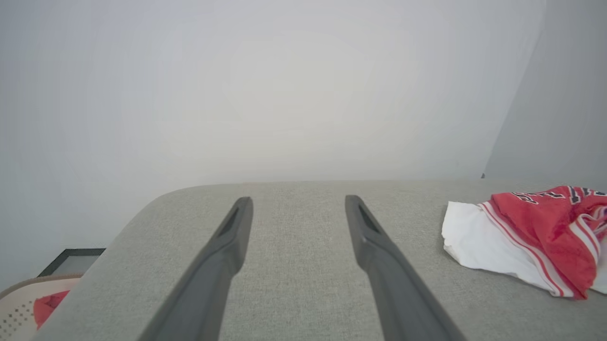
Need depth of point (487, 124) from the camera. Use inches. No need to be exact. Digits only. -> 24
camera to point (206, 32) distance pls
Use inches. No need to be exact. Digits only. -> 19
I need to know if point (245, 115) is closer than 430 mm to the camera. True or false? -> False
